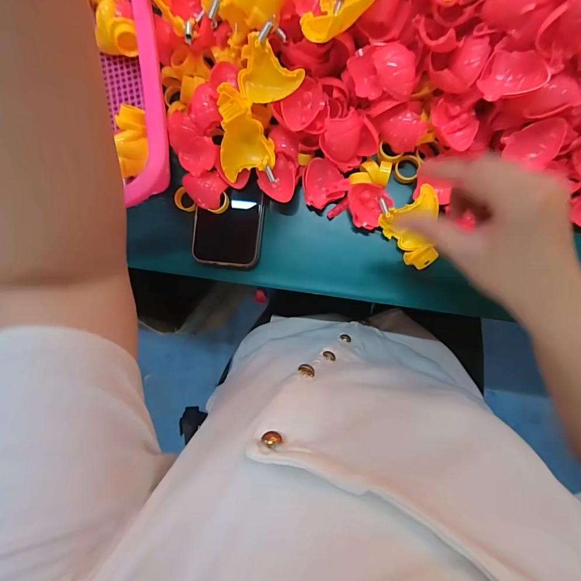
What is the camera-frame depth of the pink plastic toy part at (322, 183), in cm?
34.1
